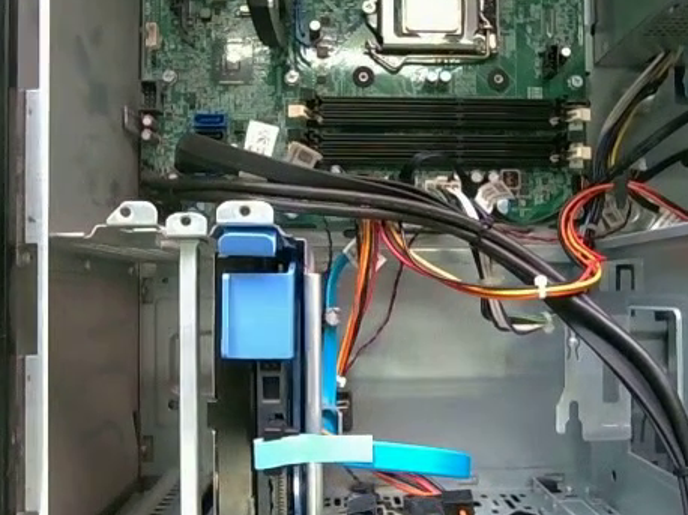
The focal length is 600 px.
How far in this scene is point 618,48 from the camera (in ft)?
1.049

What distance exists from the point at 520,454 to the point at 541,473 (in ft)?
0.055

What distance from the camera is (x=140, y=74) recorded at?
0.327 m

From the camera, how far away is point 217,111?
1.070ft

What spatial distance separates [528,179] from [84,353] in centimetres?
23.9

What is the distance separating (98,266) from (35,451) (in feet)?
0.397

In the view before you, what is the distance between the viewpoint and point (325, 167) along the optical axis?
32.3 centimetres

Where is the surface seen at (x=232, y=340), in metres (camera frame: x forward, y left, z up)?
(0.179, 0.034, -0.025)

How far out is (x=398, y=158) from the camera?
1.048ft

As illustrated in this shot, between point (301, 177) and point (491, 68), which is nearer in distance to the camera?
point (301, 177)

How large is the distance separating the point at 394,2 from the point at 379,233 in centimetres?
14.1

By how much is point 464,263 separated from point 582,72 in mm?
124

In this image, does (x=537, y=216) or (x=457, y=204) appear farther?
(x=537, y=216)

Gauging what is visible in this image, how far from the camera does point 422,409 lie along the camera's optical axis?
1.091ft

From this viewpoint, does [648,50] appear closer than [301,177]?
No

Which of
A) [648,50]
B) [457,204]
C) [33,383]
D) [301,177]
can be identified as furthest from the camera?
[648,50]

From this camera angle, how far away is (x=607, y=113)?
33.9 centimetres

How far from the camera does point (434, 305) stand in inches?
13.31

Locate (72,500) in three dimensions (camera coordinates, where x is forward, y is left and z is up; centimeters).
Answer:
(22.7, 10.5, -9.4)

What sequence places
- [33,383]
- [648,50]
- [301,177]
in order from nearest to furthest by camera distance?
[33,383]
[301,177]
[648,50]

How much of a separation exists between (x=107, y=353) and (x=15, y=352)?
0.118m

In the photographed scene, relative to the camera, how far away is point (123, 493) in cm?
27.6

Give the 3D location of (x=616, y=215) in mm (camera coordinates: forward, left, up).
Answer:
(329, -153, 24)
